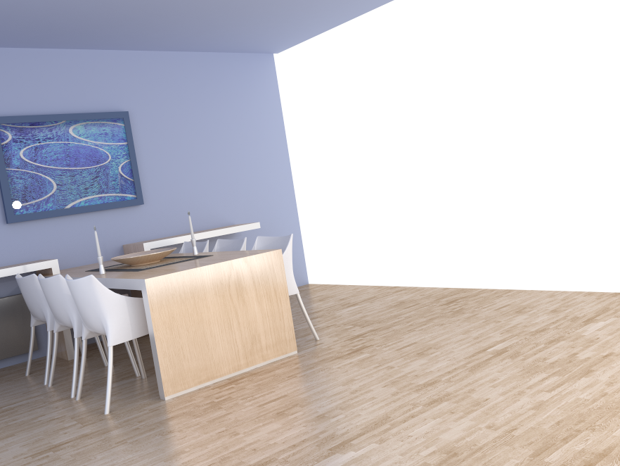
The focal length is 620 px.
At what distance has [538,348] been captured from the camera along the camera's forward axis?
11.6ft

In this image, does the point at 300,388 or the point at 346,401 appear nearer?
the point at 346,401

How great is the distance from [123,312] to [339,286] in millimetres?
3507

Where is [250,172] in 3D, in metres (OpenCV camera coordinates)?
(-0.66, -0.67, 6.89)

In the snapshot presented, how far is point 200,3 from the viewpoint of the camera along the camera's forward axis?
4995 mm

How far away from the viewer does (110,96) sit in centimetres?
590

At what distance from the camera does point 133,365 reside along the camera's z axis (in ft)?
13.9

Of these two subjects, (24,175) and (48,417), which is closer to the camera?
(48,417)

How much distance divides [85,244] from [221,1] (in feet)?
8.15

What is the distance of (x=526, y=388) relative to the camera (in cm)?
297

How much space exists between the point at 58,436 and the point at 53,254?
2590 mm

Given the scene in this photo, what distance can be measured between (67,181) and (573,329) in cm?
426

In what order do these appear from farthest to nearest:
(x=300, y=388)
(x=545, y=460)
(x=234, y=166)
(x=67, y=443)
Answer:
(x=234, y=166) > (x=300, y=388) > (x=67, y=443) > (x=545, y=460)

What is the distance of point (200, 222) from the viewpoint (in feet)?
21.2

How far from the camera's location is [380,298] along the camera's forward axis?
5.78 m

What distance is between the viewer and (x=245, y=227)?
626 cm

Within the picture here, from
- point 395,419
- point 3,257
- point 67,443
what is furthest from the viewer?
point 3,257

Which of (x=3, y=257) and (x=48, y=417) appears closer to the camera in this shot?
(x=48, y=417)

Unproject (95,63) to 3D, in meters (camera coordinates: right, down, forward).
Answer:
(-2.02, -1.60, 5.82)

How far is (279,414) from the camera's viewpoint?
3.10 metres

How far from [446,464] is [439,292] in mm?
3386

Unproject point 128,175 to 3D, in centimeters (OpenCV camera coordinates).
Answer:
(-173, -55, 590)

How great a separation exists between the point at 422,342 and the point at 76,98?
12.6 ft
